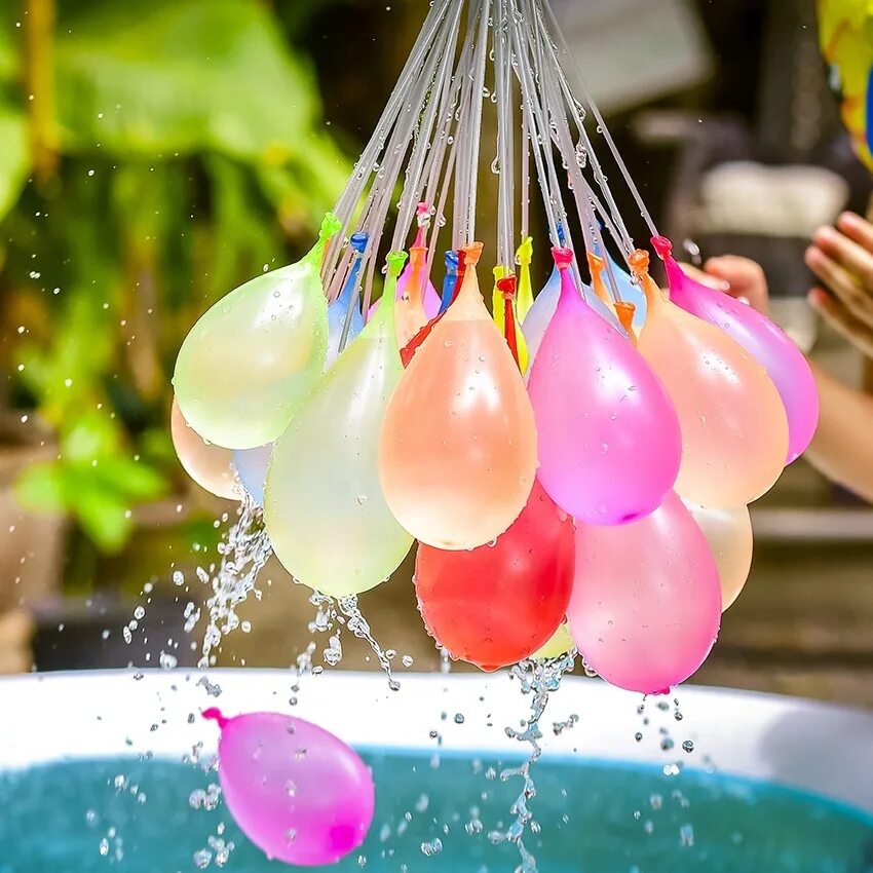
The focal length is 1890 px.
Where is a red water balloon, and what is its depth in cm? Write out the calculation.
Position in the image: (501, 589)
Edges: (440, 642), (571, 525)
Size in pixels = sqrt((571 - 440)^2 + (642 - 525)^2) = 176 px
Actual size: about 5.9 cm
Distance from the camera = focal length * actual size / size in pixels = 1890 * 5.9 / 176 = 63.4 cm
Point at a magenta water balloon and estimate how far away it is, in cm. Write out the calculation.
Position in the image: (600, 417)
Edges: (557, 249), (627, 520)
Size in pixels = sqrt((627 - 557)^2 + (520 - 249)^2) = 280 px
Actual size: about 8.8 cm
Distance from the camera = focal length * actual size / size in pixels = 1890 * 8.8 / 280 = 59.4 cm
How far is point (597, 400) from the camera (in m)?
0.595
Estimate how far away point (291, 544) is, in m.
0.626
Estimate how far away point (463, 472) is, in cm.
58.1
